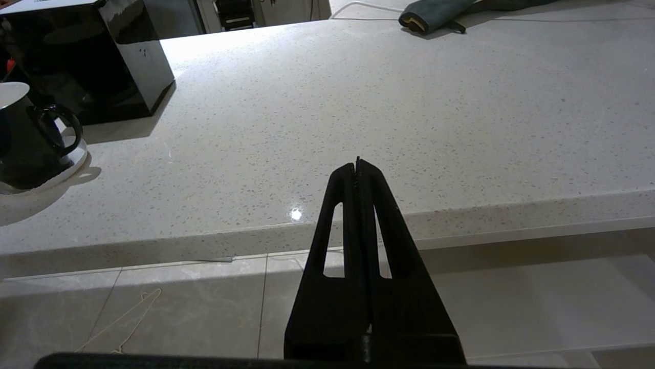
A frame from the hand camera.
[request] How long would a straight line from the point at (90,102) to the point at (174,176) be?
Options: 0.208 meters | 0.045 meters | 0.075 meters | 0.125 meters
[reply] 0.208 meters
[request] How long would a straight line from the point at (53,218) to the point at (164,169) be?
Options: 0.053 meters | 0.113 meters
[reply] 0.113 meters
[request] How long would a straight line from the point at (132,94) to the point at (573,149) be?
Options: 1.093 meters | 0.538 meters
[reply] 0.538 meters
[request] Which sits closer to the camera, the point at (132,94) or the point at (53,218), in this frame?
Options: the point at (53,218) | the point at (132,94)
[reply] the point at (53,218)
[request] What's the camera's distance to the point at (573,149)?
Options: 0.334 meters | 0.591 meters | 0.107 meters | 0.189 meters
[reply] 0.334 meters
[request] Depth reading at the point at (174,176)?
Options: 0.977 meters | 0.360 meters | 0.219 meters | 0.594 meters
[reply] 0.360 meters
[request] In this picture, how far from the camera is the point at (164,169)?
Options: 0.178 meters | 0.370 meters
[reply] 0.370 meters
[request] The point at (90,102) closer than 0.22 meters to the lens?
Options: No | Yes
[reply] No
